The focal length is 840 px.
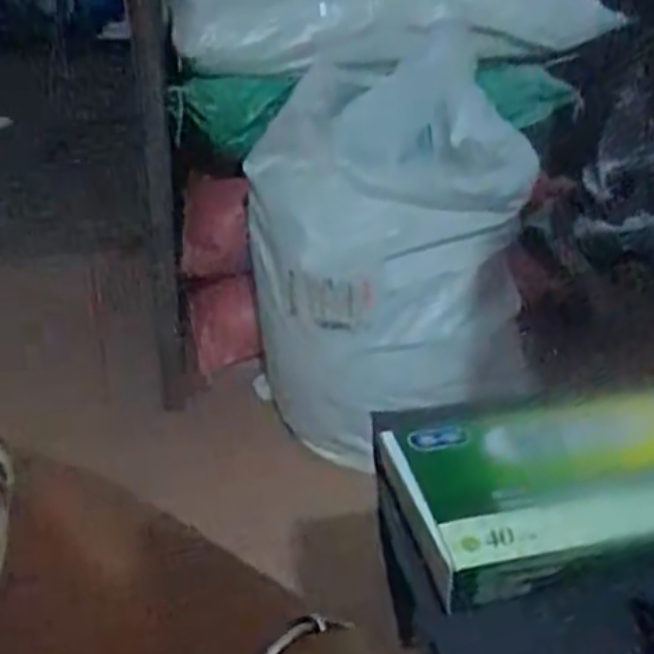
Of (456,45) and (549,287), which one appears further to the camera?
(549,287)

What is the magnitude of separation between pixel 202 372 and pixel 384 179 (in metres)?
0.451

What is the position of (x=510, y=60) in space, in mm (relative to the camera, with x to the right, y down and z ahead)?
(278, -405, 1254)

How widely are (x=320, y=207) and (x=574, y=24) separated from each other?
610mm

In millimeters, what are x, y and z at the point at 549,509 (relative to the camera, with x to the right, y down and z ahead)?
(89, 73, 339)

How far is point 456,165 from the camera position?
103.9cm

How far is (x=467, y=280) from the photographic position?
1.025 meters

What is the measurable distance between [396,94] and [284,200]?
24.0 centimetres

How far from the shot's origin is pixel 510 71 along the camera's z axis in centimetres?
126.4

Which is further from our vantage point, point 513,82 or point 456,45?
point 513,82

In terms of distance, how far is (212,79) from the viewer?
1.129 m

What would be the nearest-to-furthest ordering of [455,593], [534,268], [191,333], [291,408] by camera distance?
[455,593]
[291,408]
[191,333]
[534,268]

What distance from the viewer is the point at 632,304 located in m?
1.663

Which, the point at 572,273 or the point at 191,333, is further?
the point at 572,273

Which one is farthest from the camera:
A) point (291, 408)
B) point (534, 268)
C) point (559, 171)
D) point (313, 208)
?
point (534, 268)

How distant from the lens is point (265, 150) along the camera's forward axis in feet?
3.644

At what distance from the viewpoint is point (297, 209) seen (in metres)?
1.055

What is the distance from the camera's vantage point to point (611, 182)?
4.913 ft

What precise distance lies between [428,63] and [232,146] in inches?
11.90

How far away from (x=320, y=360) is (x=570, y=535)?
77.9cm

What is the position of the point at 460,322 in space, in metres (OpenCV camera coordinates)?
(0.167, -0.006, 1.046)

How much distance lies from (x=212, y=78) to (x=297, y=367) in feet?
1.335

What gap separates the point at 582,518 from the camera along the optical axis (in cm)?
33.6
